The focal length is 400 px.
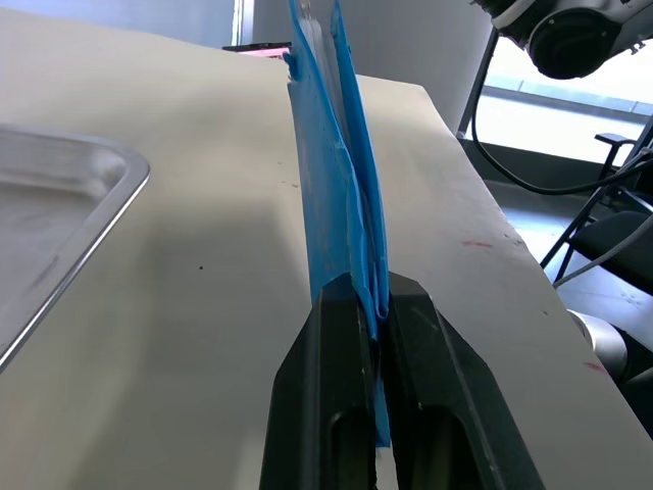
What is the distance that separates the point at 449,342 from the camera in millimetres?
68

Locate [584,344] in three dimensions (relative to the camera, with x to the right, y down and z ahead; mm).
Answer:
(128, 50, 198)

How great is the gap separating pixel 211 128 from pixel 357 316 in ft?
1.088

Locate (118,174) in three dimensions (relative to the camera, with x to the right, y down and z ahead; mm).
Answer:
(-118, -40, 225)

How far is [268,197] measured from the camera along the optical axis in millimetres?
267

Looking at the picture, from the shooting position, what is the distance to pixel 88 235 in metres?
0.160

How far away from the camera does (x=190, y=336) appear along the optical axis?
162 millimetres

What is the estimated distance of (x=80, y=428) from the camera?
0.127m

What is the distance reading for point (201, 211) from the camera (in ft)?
0.786

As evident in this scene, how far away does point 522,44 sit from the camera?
34.7cm

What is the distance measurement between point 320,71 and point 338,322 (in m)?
0.079

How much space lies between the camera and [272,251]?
0.217 m

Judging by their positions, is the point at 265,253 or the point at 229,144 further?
the point at 229,144

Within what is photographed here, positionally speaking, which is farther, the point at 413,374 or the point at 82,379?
the point at 82,379

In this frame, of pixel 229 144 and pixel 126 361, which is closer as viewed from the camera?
pixel 126 361

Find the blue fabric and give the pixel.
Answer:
(327, 185)

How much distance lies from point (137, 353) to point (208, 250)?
0.227 ft
